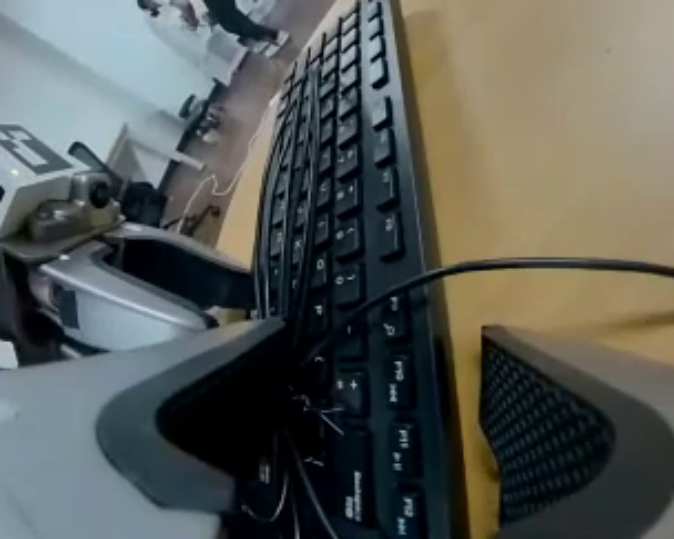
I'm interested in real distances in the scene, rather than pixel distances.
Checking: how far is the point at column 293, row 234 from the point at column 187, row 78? About 406.6 cm
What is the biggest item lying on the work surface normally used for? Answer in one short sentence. It is used for typing text and commands into a computer.
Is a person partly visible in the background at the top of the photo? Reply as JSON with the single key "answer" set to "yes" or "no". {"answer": "yes"}
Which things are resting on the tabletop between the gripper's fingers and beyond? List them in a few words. black keyboard, black cable
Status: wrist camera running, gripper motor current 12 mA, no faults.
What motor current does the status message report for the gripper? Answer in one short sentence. The gripper motor current is 12 mA.
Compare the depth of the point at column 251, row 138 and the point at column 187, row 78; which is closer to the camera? The point at column 251, row 138
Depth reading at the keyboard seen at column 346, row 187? About 13.9 cm
